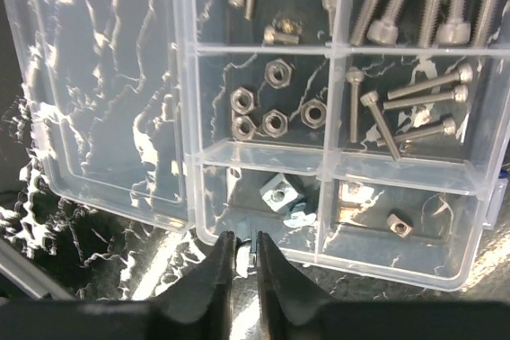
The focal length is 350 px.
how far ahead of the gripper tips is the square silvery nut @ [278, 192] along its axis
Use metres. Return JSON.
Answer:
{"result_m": 0.049}
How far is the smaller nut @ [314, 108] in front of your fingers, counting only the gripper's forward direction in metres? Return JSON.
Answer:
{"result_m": 0.069}
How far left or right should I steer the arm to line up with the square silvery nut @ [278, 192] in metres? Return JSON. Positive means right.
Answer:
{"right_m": 0.019}
